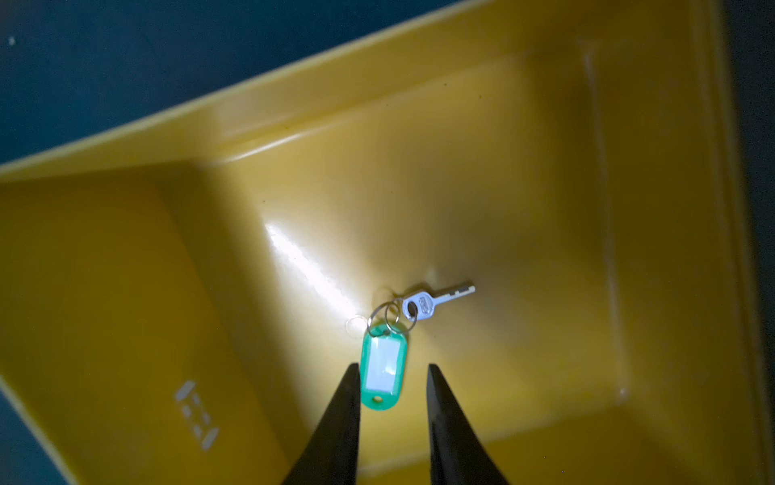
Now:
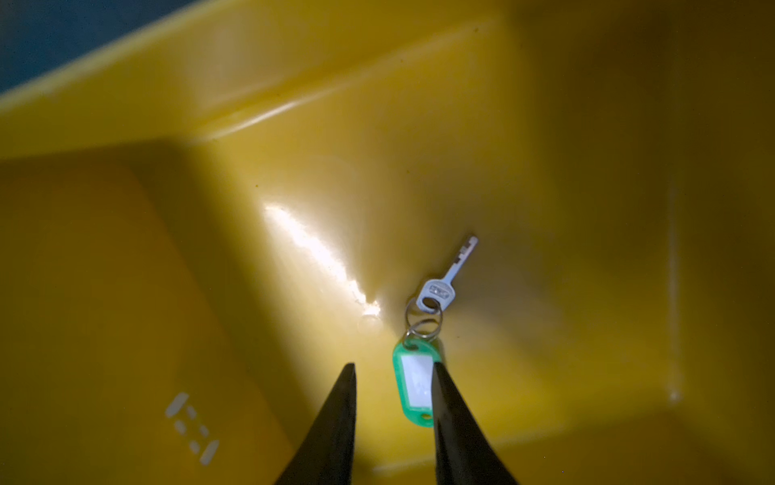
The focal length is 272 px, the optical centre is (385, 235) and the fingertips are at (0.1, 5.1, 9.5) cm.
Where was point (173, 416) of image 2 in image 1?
[181, 401]
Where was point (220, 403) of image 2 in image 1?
[219, 392]
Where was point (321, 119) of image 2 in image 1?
[322, 148]
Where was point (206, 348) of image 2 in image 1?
[210, 343]
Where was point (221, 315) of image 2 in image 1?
[224, 315]
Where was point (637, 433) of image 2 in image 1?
[593, 426]
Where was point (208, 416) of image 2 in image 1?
[209, 404]
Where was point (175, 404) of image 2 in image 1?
[183, 390]
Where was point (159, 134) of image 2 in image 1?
[183, 157]
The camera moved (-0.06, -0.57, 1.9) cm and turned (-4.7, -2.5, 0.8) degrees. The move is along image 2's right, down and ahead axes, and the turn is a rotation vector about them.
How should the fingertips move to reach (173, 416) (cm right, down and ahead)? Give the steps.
Match in image 1: (181, 401)
Lens distortion: small
With the camera's turn undone = (181, 401) rotated by (4.7, 2.5, -0.8) degrees = (209, 370)
Parallax in y = 370 - 416 = -46 px
Pixels from centre = 370 - 235 = 135 px
Depth = (focal length * move down - pixels from centre * move ahead) / parallax = (272 * (-0.57) - 135 * 1.9) / (-46) = (-155.04 - 256.5) / (-46) = -411.54 / (-46) = 8.9 cm
Right of the camera ≈ -7.0 cm
Down from the camera ≈ 5.6 cm
From the fingertips = (right, down, depth) - fingertips = (-7.0, 5.6, 8.9) - (0.1, 5.1, 9.5) = (-7.1, 0.5, -0.6) cm
Is that point where the fingertips would close? no
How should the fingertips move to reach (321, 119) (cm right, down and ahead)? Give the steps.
Match in image 1: (322, 148)
Lens distortion: small
With the camera's turn undone = (322, 148) rotated by (4.7, 2.5, -0.8) degrees = (331, 124)
Parallax in x = 331 - 321 = 10 px
Pixels from centre = 331 - 385 = -54 px
Depth = (focal length * move right - pixels from centre * move ahead) / parallax = (272 * (-0.06) - (-54) * 1.9) / 10 = (-16.32 - (-102.6)) / 10 = 86.28 / 10 = 8.6 cm
Right of the camera ≈ -2.1 cm
Down from the camera ≈ -3.4 cm
From the fingertips = (right, down, depth) - fingertips = (-2.1, -3.4, 8.6) - (0.1, 5.1, 9.5) = (-2.2, -8.5, -0.9) cm
Is that point where the fingertips would close? no
